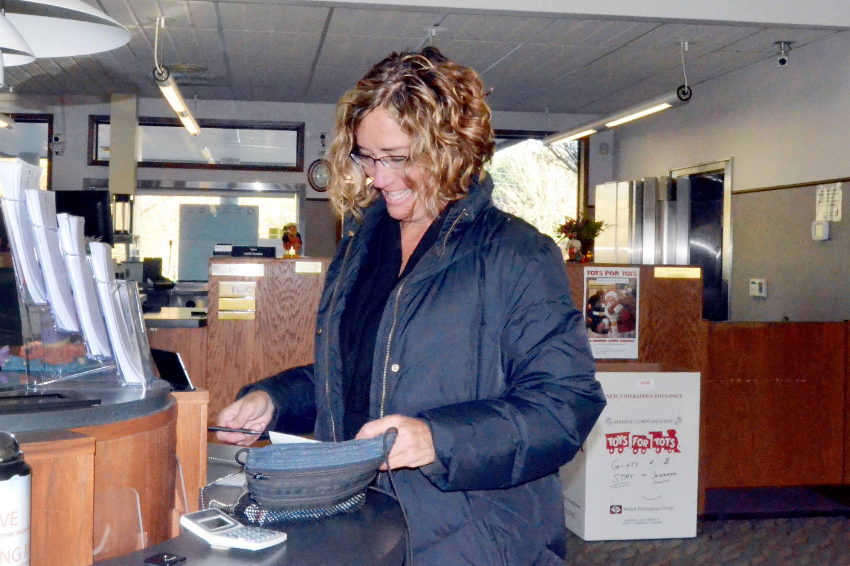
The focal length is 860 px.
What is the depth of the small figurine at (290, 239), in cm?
513.3
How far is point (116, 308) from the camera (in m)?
1.42
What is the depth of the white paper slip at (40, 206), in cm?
136.6
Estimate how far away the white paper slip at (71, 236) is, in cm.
140.9
